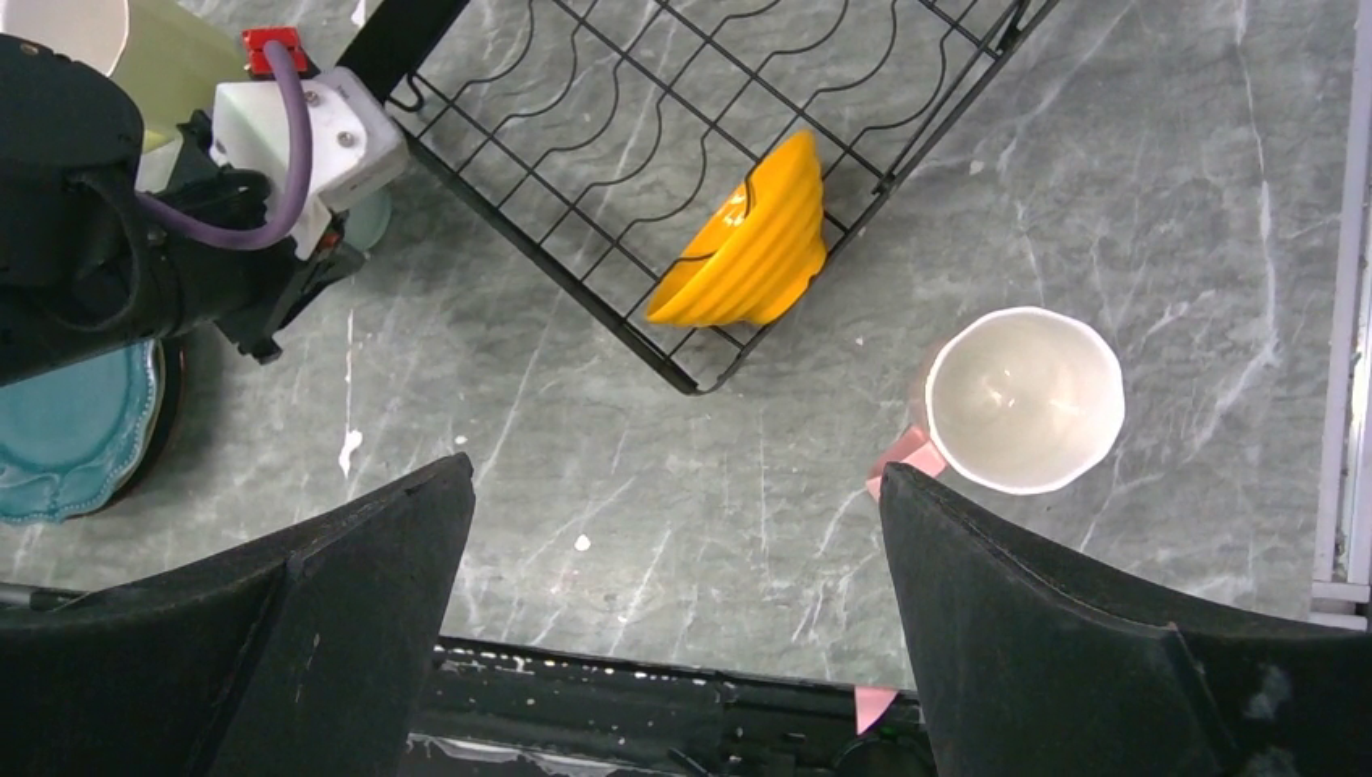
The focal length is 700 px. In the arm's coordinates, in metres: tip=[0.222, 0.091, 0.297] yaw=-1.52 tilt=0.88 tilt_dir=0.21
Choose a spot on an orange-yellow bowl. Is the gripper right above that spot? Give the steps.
Orange-yellow bowl: at (745, 267)
Where the gripper would land: (779, 412)
Error right in the picture ≈ -0.007 m
Error up in the picture ≈ 0.071 m
Picture right, in the arm's axes = (cos(yaw), sin(yaw)) = (cos(-1.52), sin(-1.52)) = (0.051, -0.999)
Picture up, in the arm's axes = (-sin(yaw), cos(yaw)) = (0.999, 0.051)
Move = error right · picture right + error up · picture up = -0.007 · (0.051, -0.999) + 0.071 · (0.999, 0.051) = (0.071, 0.011) m
Target = tip + move = (0.222, 0.091) + (0.071, 0.011) = (0.293, 0.102) m
Distance to move = √(0.071² + 0.011²) = 0.072 m
Lined up (within 0.02 m)? 0.072 ≥ 0.02, so no
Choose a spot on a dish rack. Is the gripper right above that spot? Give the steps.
Dish rack: at (592, 112)
Where the gripper would land: (779, 412)
Error right in the picture ≈ -0.118 m
Error up in the picture ≈ 0.190 m
Picture right, in the arm's axes = (cos(yaw), sin(yaw)) = (cos(-1.52), sin(-1.52)) = (0.051, -0.999)
Picture up, in the arm's axes = (-sin(yaw), cos(yaw)) = (0.999, 0.051)
Move = error right · picture right + error up · picture up = -0.118 · (0.051, -0.999) + 0.190 · (0.999, 0.051) = (0.184, 0.128) m
Target = tip + move = (0.222, 0.091) + (0.184, 0.128) = (0.406, 0.219) m
Distance to move = √(0.184² + 0.128²) = 0.224 m
Lined up (within 0.02 m)? 0.224 ≥ 0.02, so no
